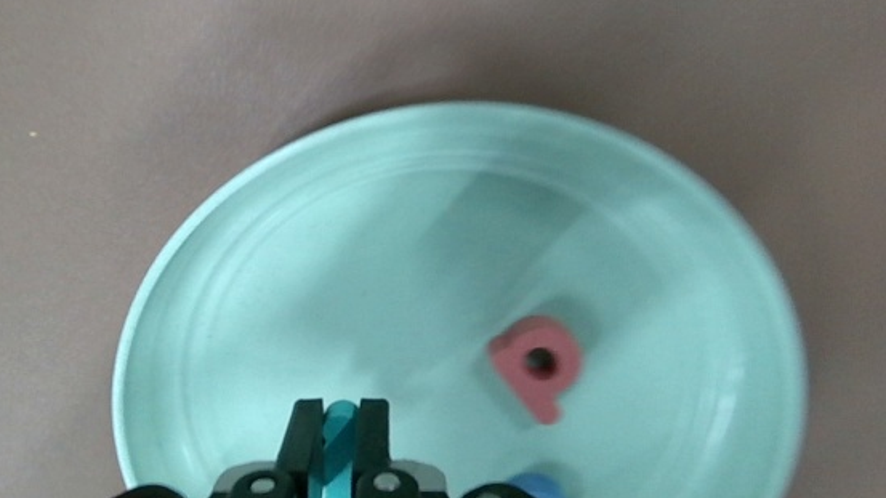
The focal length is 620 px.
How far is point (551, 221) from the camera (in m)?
0.177
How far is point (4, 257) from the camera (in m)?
0.191
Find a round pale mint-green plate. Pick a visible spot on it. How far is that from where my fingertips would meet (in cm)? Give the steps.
Where the fingertips would meet: at (339, 435), depth ~ 16.4 cm
Round pale mint-green plate: at (358, 266), depth ~ 18.4 cm
Forward = object depth - fingertip depth = 18.4 - 16.4 = 2.0 cm
Right of the fingertips ~ 0.4 cm
Down from the fingertips ~ -4.3 cm
Total distance = sqrt(forward**2 + right**2 + down**2) = sqrt(2.0**2 + 0.4**2 + (-4.3)**2) = 4.8 cm
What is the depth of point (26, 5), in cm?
17.0
